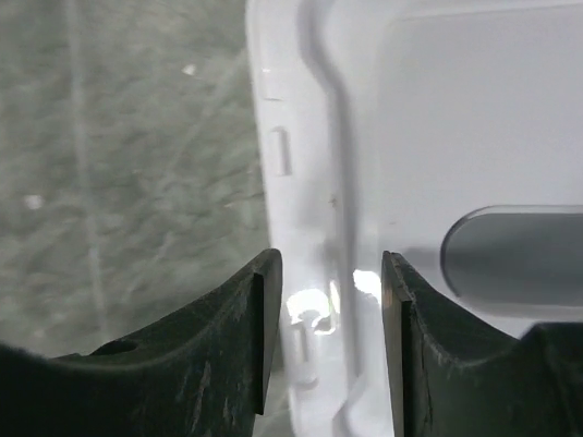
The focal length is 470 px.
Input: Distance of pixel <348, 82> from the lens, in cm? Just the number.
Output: 15.5
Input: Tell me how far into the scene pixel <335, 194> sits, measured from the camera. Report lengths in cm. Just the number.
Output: 16.4
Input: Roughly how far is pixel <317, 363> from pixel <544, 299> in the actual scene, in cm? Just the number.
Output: 8.7
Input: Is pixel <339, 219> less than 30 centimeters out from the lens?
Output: yes
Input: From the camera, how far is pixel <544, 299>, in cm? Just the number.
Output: 15.2
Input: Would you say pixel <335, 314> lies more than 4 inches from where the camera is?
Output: yes
